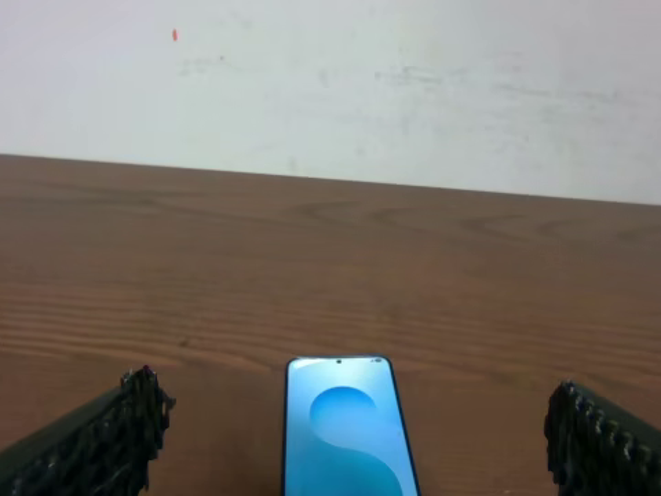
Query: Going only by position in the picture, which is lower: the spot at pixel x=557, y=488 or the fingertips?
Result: In the picture, the spot at pixel x=557, y=488 appears lower than the fingertips.
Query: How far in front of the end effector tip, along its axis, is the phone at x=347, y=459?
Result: About 10.5 cm along the axis.
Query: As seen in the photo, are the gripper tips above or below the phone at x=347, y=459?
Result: The gripper tips appear above the phone at x=347, y=459 in the photo.
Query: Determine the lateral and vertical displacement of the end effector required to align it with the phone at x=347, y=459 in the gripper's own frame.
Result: Go 0.4 cm to the left and 14.7 cm down.
